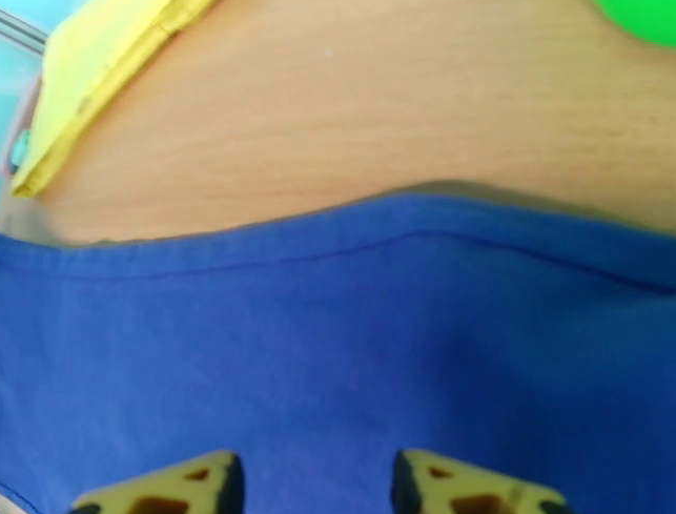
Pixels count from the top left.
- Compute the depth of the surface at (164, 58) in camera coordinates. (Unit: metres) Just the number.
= 0.302
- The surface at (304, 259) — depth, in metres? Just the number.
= 0.186
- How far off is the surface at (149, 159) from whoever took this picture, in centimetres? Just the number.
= 27.3
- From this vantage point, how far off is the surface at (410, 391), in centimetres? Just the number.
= 14.9
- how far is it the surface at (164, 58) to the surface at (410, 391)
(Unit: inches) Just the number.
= 11.8
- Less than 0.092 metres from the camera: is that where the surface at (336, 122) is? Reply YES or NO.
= NO
